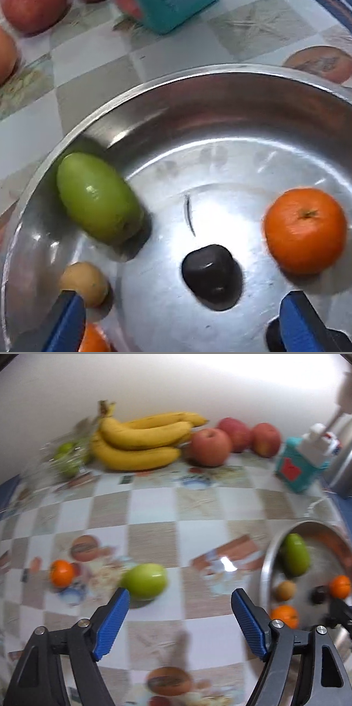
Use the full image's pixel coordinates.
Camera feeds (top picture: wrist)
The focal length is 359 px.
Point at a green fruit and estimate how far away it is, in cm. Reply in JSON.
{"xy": [99, 197], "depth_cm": 18.1}
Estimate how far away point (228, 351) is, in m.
0.17
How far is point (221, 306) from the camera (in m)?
0.18
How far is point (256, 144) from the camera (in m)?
0.20
